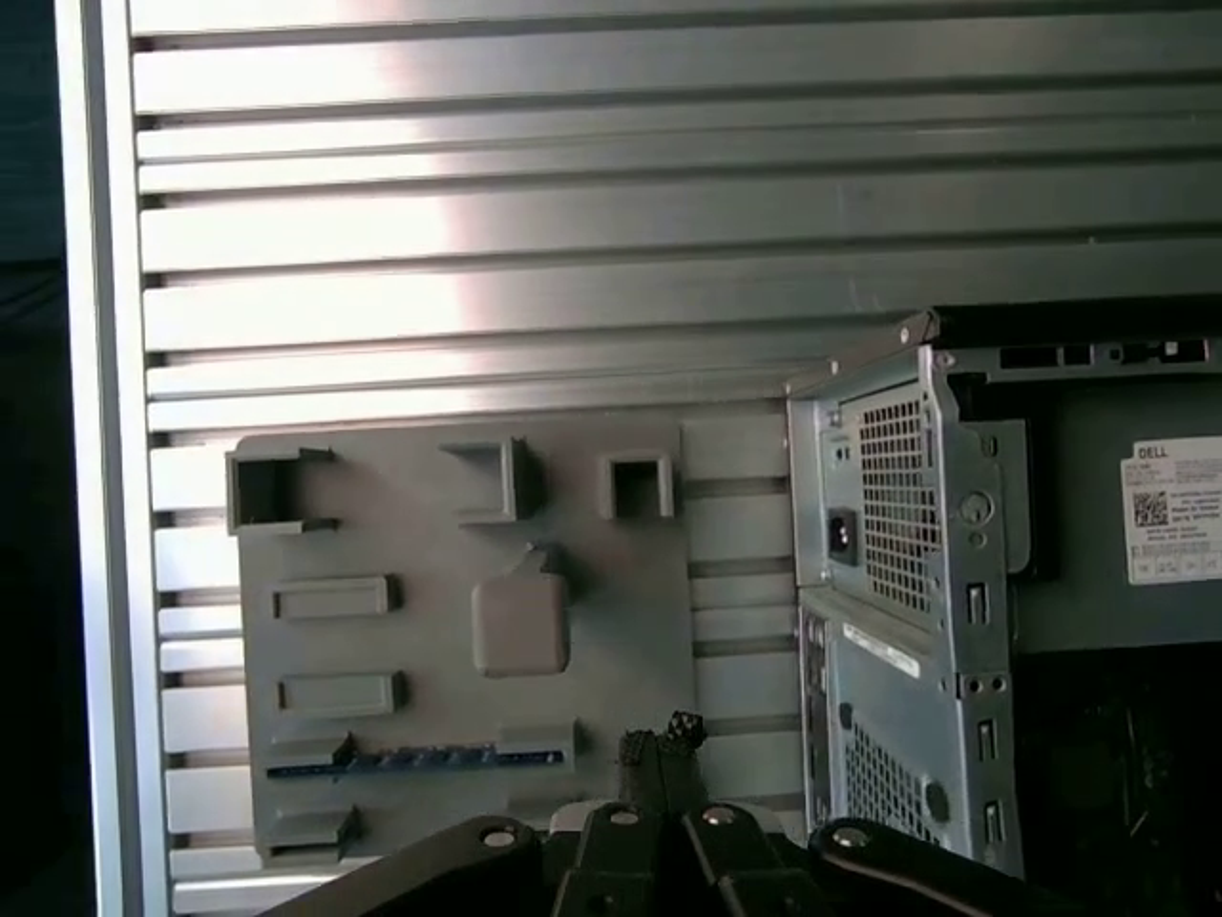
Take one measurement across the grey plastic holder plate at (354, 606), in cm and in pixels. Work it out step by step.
True span ≈ 21.6 cm
Edges: (248, 650), (690, 621)
Span in pixels = √((690 - 248)² + (650 - 621)²) = 443 px
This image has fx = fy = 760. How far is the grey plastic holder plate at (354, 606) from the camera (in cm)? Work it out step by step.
Depth = focal length × true span / span in pixels = 760 × 21.6 / 443 = 37.1 cm
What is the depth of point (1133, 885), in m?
0.364
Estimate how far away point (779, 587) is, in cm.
37.8
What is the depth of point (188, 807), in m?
0.371
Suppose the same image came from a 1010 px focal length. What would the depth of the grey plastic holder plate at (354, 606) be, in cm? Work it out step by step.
Depth = focal length × true span / span in pixels = 1010 × 21.6 / 443 = 49.2 cm
